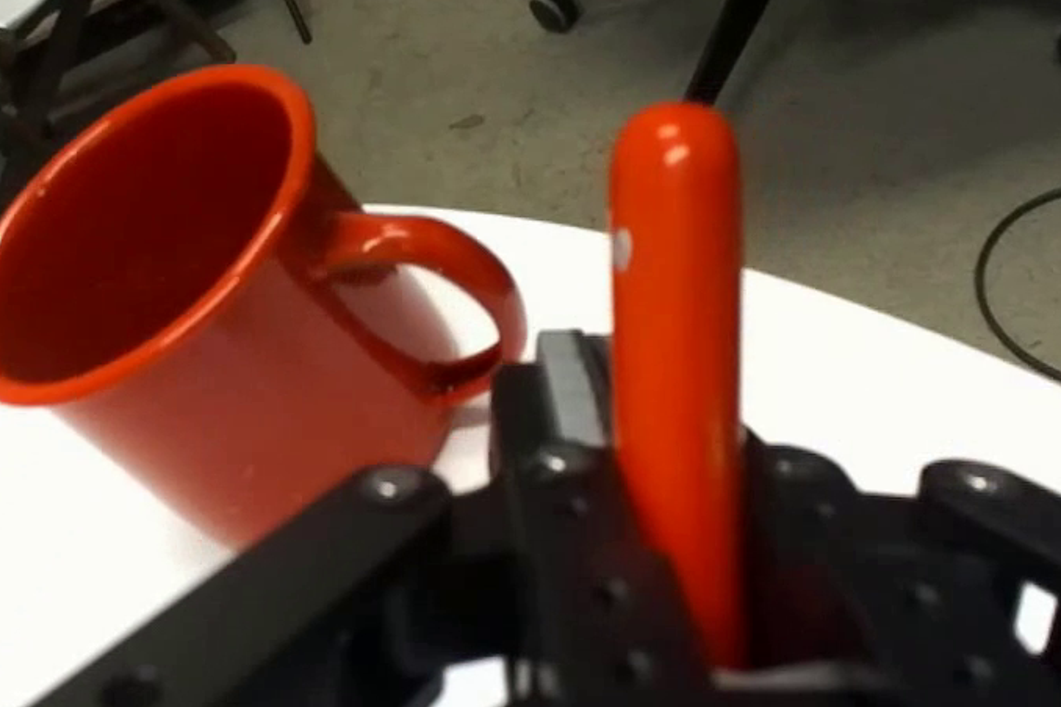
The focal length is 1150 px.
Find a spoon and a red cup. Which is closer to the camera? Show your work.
Spoon: pixel (678, 340), depth ≈ 11.6 cm
Red cup: pixel (299, 402), depth ≈ 22.7 cm
Compare the depths: 11.6 < 22.7
Closer to the camera: spoon
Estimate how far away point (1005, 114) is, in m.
1.181
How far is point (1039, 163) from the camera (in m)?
1.122
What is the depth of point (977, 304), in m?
1.062
